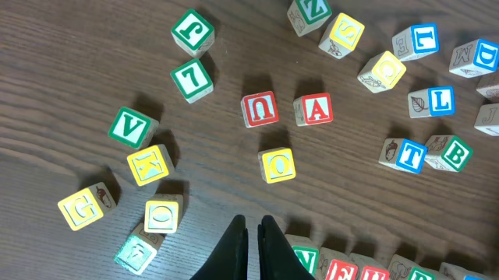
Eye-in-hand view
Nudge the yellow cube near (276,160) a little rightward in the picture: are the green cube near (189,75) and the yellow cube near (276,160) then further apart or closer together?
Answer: further apart
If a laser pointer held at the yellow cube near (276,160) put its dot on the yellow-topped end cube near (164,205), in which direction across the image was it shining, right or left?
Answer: left
